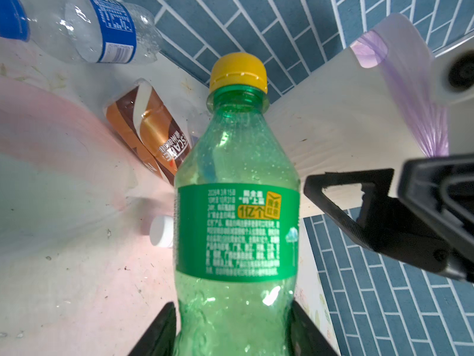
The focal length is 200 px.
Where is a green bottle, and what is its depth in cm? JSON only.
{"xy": [236, 181], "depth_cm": 7.2}
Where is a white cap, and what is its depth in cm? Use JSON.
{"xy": [161, 234], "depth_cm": 20.3}
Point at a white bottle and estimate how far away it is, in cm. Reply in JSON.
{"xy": [92, 31], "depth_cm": 19.6}
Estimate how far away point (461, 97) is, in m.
0.120
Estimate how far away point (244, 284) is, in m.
0.070
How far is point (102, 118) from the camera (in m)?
0.228
